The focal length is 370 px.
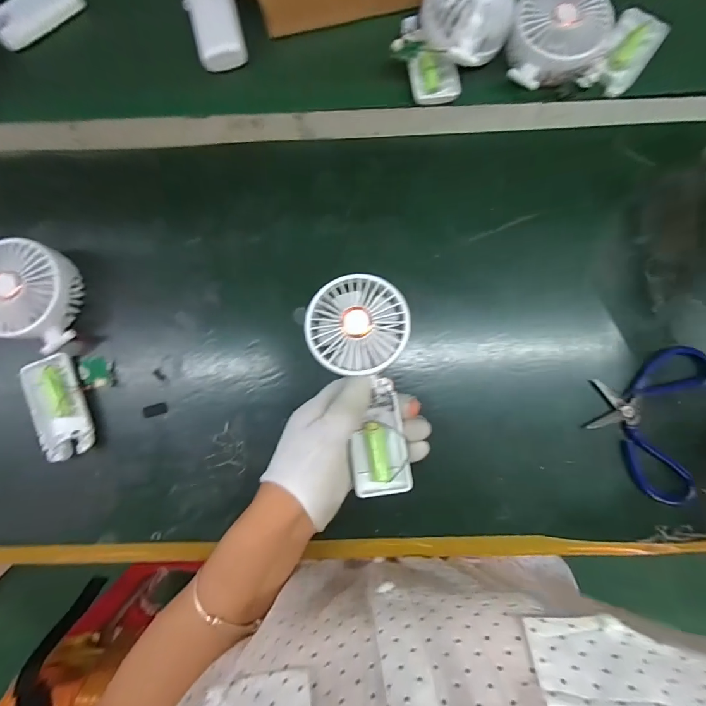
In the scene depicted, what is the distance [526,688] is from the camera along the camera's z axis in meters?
0.182

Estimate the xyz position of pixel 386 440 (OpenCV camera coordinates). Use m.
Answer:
(0.028, 0.074, 0.316)

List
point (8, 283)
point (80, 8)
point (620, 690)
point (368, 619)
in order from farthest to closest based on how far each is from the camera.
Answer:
point (80, 8), point (8, 283), point (368, 619), point (620, 690)

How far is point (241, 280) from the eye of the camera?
37.3 cm

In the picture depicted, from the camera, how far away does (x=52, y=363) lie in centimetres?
34.5

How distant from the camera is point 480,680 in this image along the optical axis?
19.0 centimetres

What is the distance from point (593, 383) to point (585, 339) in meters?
0.042

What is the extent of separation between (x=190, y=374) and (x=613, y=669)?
366 mm

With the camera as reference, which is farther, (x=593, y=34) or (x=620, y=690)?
(x=593, y=34)

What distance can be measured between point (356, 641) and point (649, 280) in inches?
15.42

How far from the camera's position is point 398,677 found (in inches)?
7.64

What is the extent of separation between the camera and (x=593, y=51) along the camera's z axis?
0.355m

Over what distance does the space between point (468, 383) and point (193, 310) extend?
0.916ft

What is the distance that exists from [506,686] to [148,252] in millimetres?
426

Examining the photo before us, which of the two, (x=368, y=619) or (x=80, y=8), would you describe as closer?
(x=368, y=619)

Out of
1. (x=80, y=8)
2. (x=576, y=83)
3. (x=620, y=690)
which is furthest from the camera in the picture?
(x=80, y=8)

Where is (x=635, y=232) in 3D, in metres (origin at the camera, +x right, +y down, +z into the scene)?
(0.272, -0.116, 0.356)

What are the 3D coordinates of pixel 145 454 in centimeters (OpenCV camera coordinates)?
(-19.9, 9.7, 35.5)

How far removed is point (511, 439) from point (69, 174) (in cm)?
50.1

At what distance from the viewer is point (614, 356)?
349 mm

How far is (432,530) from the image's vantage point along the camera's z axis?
34.1 cm

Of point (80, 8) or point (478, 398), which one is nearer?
point (478, 398)

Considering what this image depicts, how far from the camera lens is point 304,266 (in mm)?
370
